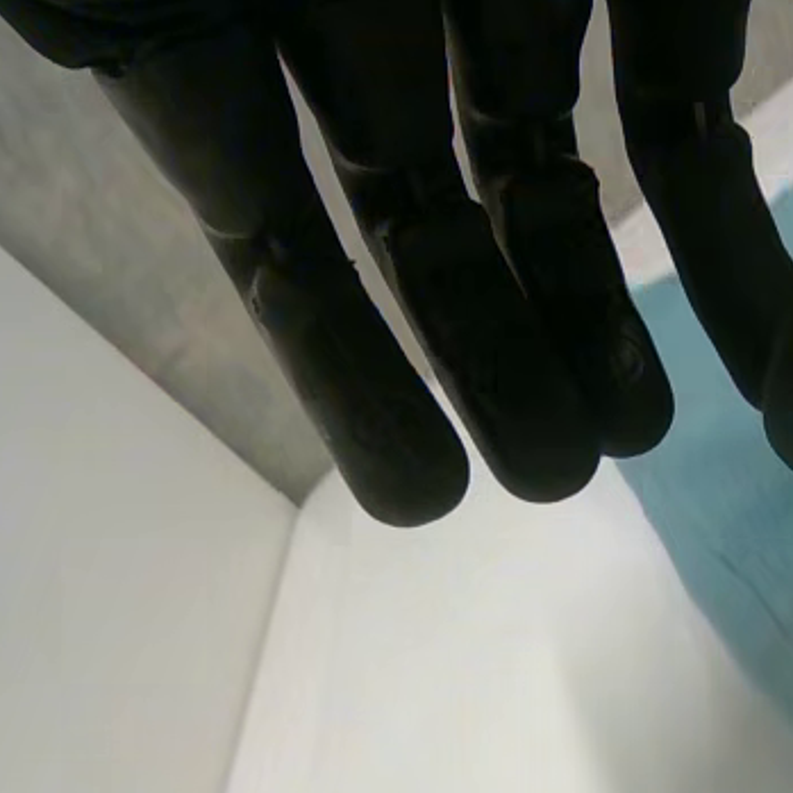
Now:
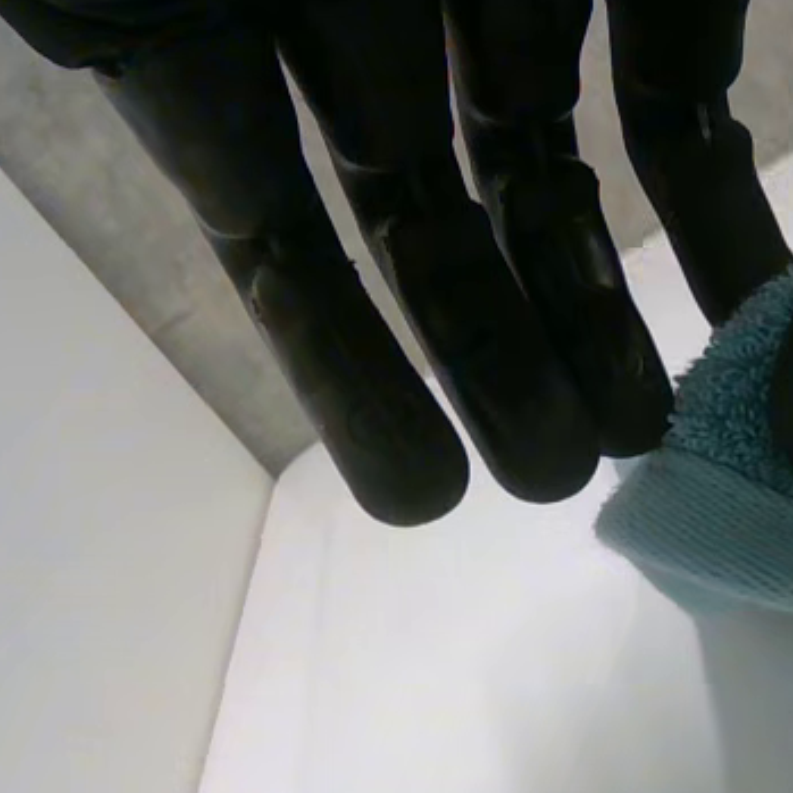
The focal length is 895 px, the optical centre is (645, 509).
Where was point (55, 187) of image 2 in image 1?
[32, 234]
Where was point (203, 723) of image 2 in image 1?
[224, 761]
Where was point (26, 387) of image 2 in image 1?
[2, 428]
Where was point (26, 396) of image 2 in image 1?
[3, 437]
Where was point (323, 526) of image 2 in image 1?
[343, 540]
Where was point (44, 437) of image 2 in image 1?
[25, 476]
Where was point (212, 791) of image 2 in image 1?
out of view
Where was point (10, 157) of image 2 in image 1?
out of view
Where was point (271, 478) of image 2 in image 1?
[294, 506]
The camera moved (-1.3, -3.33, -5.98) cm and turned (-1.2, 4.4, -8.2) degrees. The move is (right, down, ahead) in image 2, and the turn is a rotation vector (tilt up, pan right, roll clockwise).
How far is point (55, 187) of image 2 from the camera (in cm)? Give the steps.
Match in image 1: (32, 234)
Lens distortion: small
With the camera's turn undone = (32, 234) rotated by (1.2, -4.4, 8.2) degrees = (-29, 101)
Disparity in y = 101 - 187 = -86 px
Pixels from centre = 101 - 509 = -408 px
Depth = (focal length × move down - pixels from centre × move ahead) / disparity = (895 × (-3.33) - (-408) × (-5.98)) / (-86) = (-2980.35 - 2439.84) / (-86) = -5420.19 / (-86) = 63.0 cm
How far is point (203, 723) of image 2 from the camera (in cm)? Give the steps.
Match in image 1: (224, 761)
Lens distortion: small
With the camera's turn undone = (224, 761) rotated by (1.2, -4.4, 8.2) degrees = (107, 681)
Disparity in x = 107 - 203 = -96 px
Pixels from centre = 107 - 645 = -538 px
Depth = (focal length × move right - pixels from centre × move ahead) / disparity = (895 × (-1.3) - (-538) × (-5.98)) / (-96) = (-1163.5 - 3217.24) / (-96) = -4380.74 / (-96) = 45.6 cm
